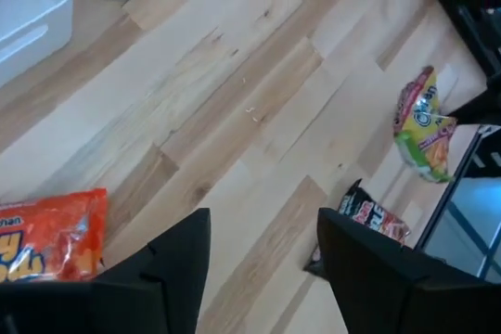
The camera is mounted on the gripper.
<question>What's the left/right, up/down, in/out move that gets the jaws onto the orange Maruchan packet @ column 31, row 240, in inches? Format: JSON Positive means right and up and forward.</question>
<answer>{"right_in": -7.2, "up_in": -3.4, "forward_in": 4.7}</answer>
